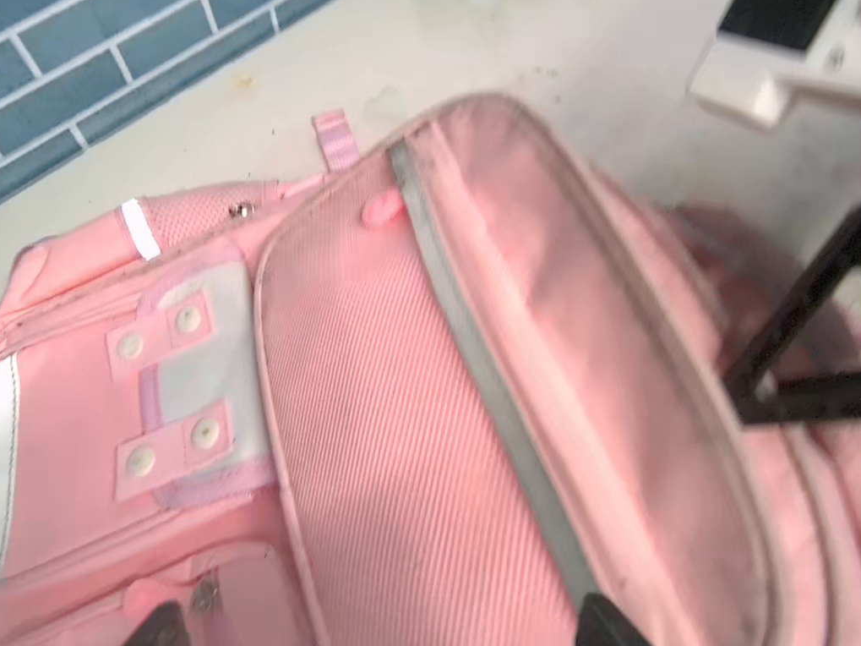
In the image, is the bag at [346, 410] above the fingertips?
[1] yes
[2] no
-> 1
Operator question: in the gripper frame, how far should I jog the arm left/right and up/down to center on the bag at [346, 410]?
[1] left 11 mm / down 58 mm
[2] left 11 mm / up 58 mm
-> 1
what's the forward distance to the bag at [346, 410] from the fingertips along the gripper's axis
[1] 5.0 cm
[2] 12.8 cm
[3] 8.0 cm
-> 2
